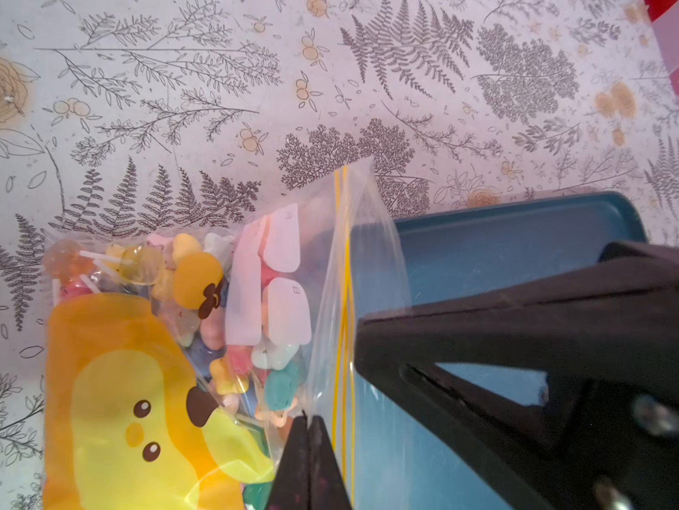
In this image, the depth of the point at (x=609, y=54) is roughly 38.4cm.
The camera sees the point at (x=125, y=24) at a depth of 18.3cm.
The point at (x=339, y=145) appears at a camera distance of 22.7cm.
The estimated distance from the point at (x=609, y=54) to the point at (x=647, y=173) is 14.0cm.
